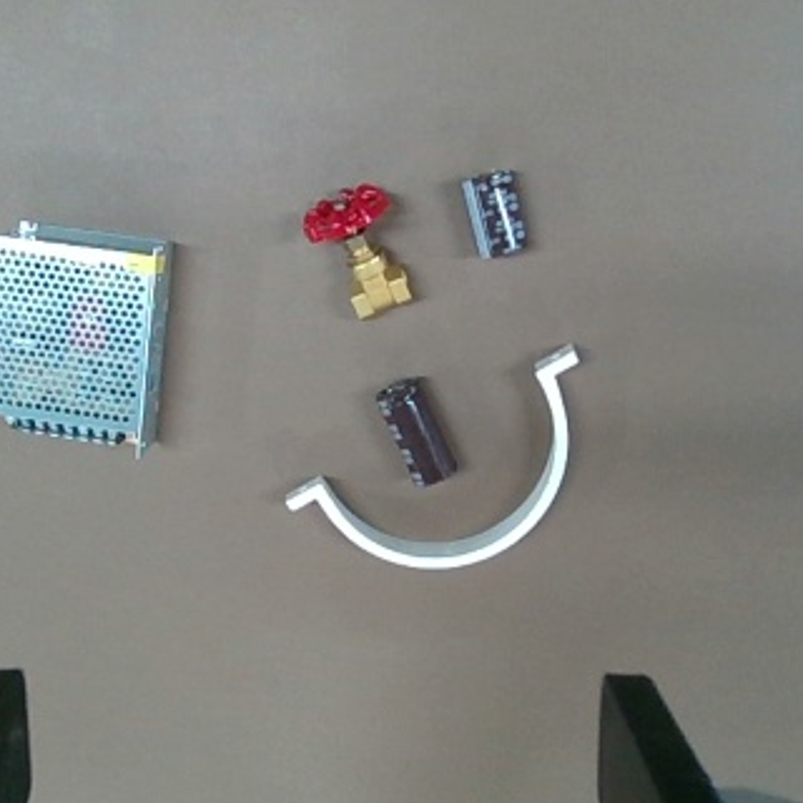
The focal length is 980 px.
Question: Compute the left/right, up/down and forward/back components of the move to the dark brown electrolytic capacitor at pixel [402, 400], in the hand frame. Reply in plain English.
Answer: You'd move 1.0 inches to the right, 0.0 inches up and 16.8 inches forward.

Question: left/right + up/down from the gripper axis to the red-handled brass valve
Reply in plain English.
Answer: The offset is 0.5 inches to the right and 2.8 inches up.

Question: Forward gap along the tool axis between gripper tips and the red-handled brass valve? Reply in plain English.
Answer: About 16.4 inches along the axis.

